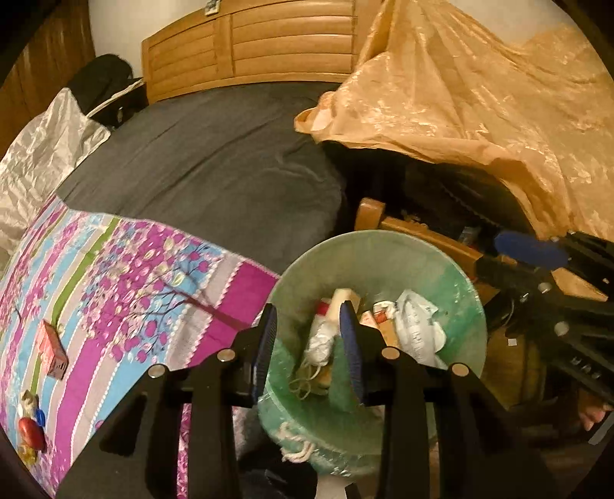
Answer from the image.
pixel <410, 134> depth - 29 centimetres
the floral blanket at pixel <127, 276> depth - 32 centimetres
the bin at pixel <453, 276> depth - 25 centimetres
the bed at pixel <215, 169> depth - 48 centimetres
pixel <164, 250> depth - 35 centimetres
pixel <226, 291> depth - 30 centimetres
